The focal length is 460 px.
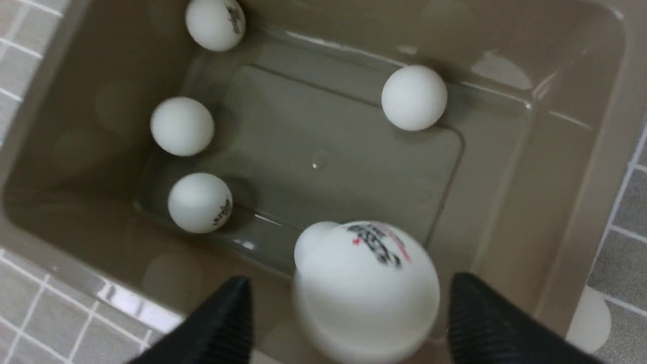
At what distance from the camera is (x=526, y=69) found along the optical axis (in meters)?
0.27

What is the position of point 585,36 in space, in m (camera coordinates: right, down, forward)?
(0.123, -0.075, 0.225)

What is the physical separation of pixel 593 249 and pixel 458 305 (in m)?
0.11

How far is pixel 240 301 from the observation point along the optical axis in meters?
0.10

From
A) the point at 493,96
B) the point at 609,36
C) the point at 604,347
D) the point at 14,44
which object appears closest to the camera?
the point at 609,36

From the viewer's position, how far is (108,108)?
302mm

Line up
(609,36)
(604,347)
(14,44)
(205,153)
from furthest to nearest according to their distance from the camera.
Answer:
(14,44) > (205,153) > (604,347) > (609,36)

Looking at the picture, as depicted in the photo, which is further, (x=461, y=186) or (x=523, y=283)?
(x=461, y=186)

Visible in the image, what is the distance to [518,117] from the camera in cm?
29.3

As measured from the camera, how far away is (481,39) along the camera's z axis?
0.26 metres

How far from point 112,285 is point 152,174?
0.12 metres

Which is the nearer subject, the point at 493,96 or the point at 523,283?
the point at 523,283

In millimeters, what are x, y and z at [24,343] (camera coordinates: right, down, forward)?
(-234, 116, 348)

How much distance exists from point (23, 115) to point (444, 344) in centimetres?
28.3

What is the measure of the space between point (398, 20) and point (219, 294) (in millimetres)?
224

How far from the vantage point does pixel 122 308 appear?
23.2 cm

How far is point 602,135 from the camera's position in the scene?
0.20m

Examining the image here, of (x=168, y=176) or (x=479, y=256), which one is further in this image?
(x=168, y=176)

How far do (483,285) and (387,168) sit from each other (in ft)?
0.66

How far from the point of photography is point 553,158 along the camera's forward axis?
239 mm

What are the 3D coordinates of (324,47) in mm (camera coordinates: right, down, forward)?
(-6, -102, 330)

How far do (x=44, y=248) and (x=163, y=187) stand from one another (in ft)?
0.33

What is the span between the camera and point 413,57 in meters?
0.31
